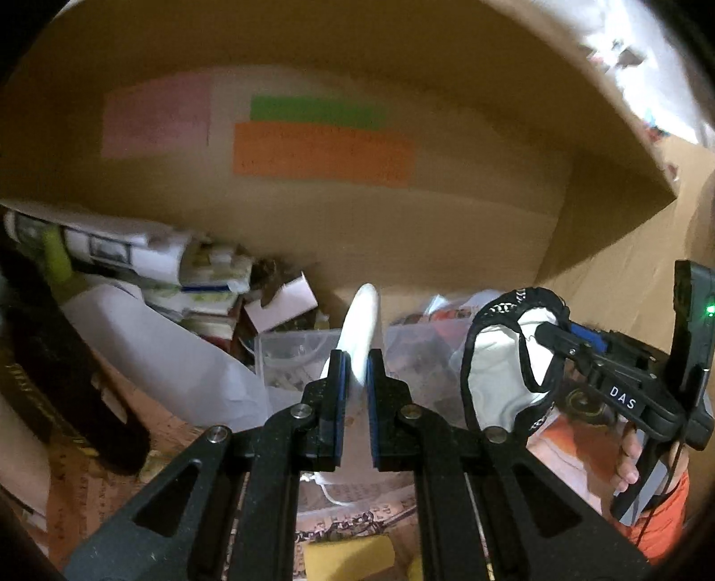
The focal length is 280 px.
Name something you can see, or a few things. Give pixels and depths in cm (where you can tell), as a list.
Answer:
- clear plastic box (290, 357)
- wooden back wall (446, 214): 34.2 cm
- white bag (165, 357): 17.9 cm

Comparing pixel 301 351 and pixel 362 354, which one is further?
pixel 301 351

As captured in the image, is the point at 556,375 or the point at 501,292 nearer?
the point at 556,375

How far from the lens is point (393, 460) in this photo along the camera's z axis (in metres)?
0.066

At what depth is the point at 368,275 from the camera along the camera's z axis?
367mm

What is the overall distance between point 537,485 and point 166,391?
245 millimetres

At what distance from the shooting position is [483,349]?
0.196m

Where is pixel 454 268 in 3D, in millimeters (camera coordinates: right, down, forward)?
(149, -31, 396)

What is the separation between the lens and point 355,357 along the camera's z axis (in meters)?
0.116

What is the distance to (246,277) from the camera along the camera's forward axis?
0.237 m

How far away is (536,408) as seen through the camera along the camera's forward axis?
158 millimetres

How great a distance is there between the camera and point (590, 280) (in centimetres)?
32.7

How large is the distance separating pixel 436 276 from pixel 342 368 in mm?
322

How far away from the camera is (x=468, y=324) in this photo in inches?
12.23

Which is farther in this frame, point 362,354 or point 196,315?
point 196,315

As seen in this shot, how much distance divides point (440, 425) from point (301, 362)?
226mm

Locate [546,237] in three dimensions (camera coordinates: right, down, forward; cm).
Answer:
(34.7, -9.3, 40.6)

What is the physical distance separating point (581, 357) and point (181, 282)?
0.306 m
